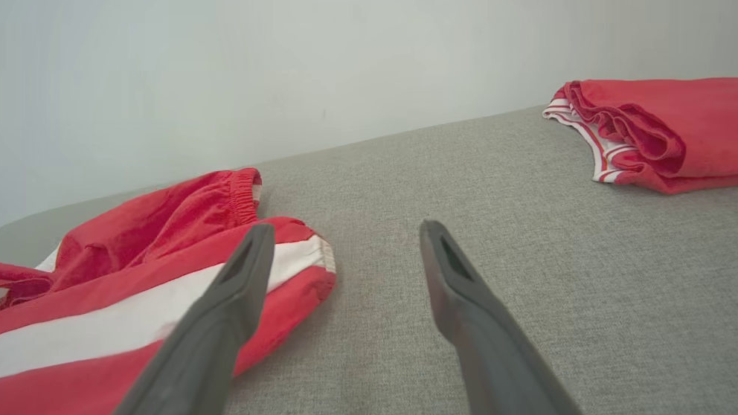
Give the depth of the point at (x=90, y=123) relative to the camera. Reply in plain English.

It's 59.6 cm away.

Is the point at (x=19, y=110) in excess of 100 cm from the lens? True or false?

false

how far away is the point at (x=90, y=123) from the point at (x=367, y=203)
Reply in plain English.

roughly 58.0 cm

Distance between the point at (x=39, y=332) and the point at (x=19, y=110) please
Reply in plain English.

60.7 cm or so.

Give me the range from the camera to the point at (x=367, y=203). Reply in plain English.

It's about 29.7 cm away.

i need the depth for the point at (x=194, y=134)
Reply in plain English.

It's roughly 60.0 cm from the lens.

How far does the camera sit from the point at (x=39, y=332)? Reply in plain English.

Around 21.0 cm.

